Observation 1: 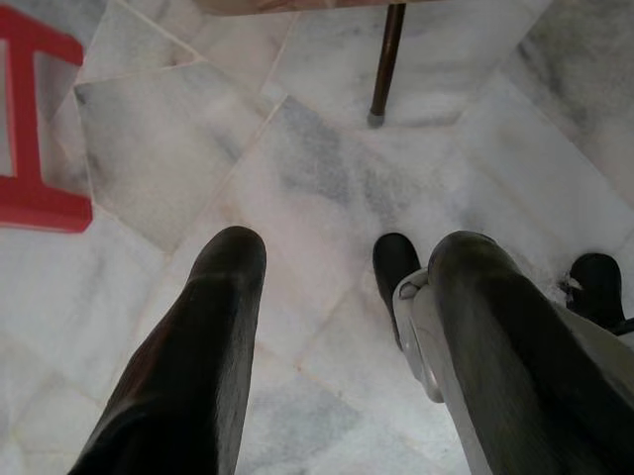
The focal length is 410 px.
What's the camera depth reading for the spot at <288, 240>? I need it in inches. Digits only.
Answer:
25.7
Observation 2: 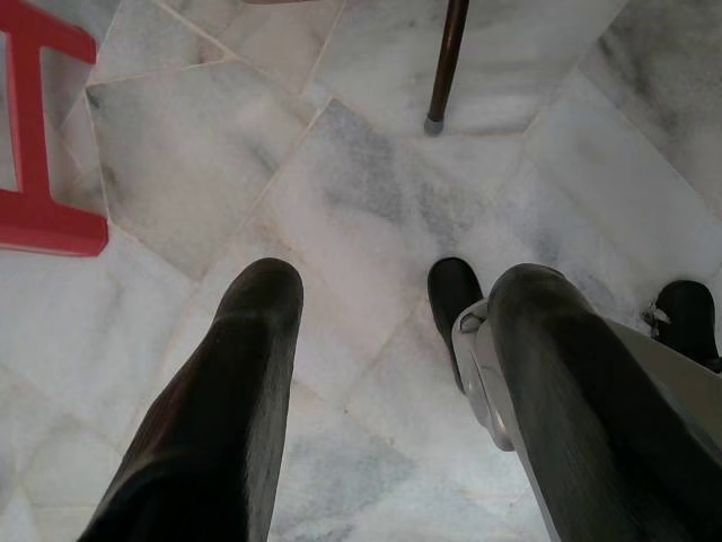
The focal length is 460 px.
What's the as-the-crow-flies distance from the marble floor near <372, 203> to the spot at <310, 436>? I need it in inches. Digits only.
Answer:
13.6
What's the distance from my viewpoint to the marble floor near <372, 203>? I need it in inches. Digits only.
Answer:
25.2
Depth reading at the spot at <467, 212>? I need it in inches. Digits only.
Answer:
24.7
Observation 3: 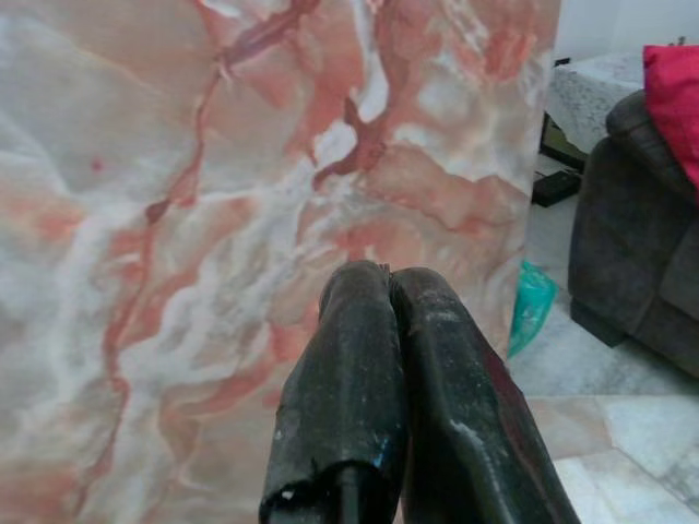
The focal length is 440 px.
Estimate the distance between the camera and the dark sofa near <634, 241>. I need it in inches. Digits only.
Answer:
33.5
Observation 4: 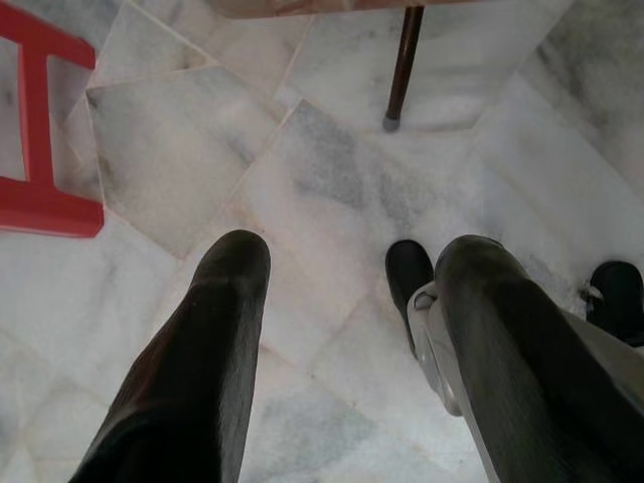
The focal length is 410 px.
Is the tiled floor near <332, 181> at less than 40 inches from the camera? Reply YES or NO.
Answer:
YES
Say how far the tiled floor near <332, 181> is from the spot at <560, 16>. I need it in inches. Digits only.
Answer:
16.7
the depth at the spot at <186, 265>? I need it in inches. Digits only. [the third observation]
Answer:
9.5
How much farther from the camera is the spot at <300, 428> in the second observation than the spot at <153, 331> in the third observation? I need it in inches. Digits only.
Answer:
16.1
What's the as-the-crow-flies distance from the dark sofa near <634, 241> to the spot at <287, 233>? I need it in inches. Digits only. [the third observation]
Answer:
32.9
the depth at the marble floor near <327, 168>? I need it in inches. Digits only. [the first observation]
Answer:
25.3
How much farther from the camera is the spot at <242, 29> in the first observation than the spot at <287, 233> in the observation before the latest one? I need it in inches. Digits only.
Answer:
15.3
